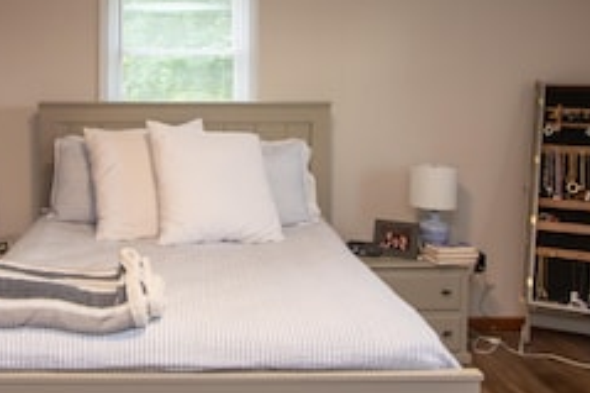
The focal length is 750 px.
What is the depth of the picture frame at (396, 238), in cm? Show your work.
Endpoints: (372, 238), (420, 238)
True size ~ 24.4 cm
Apparent size = 420 - 372 = 48 px
Distance from the camera = focal length * true size / apparent size = 750 * 24.4 / 48 = 381.2 cm
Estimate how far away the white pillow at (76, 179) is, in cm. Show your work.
Endpoints: (74, 135), (73, 222)
True size ~ 40.4 cm
Apparent size = sqrt((74 - 73)**2 + (222 - 135)**2) = 87 px
Distance from the camera = focal length * true size / apparent size = 750 * 40.4 / 87 = 348.3 cm
